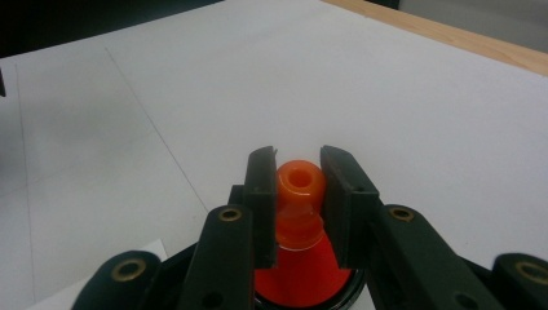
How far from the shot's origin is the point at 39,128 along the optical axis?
23.5 centimetres

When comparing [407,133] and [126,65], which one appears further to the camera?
[126,65]

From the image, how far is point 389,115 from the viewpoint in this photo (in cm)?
22.0

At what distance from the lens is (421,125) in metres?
0.209

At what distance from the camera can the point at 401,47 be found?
0.983 ft

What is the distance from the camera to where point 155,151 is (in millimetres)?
207

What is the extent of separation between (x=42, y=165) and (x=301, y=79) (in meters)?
0.220

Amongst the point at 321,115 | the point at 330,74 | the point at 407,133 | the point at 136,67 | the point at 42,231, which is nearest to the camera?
the point at 42,231

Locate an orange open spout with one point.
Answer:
(299, 180)

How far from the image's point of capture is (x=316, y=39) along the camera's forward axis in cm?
32.3

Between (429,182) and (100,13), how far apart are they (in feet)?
1.553

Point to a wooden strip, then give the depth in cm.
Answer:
(453, 35), 35.3 cm

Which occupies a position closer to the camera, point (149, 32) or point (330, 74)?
point (330, 74)

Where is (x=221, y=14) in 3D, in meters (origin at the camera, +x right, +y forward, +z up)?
(-0.072, 0.391, 0.196)

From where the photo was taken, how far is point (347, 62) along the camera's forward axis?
281 mm

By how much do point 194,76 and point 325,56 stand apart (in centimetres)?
13.6

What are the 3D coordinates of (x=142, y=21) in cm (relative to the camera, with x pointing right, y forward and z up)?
(-19.8, 42.3, 20.3)

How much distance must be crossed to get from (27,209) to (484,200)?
0.277m

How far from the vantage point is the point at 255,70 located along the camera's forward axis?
28.1cm
